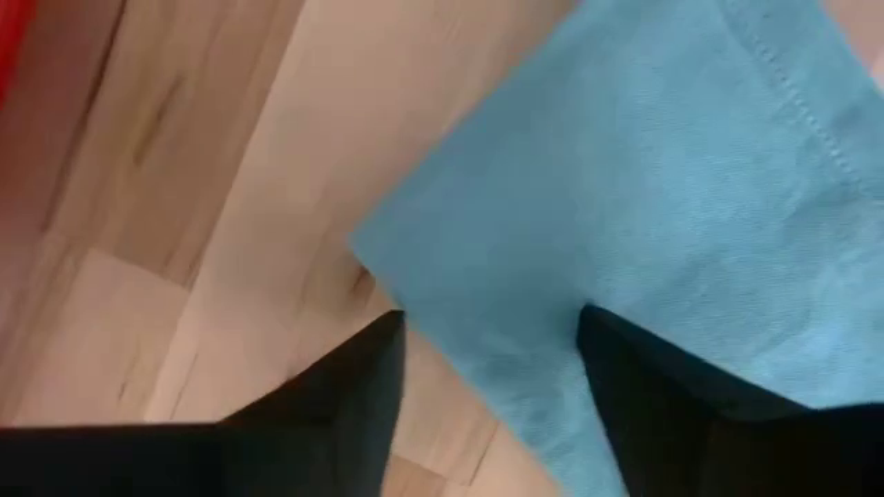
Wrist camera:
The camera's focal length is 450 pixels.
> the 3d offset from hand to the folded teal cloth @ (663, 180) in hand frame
Right 3.4 centimeters, up 3.6 centimeters, back 0.4 centimeters
